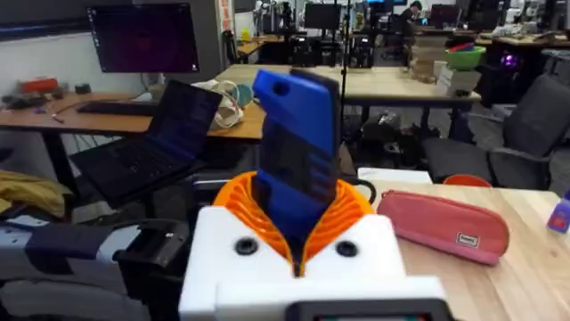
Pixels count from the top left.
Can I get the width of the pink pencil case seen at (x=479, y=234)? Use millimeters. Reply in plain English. 98 mm
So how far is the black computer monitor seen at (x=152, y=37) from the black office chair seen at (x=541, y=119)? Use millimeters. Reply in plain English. roughly 1896 mm
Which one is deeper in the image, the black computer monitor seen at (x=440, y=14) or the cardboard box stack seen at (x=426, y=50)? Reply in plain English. That would be the black computer monitor.
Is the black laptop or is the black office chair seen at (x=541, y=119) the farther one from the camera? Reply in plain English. The black office chair is the farther one.
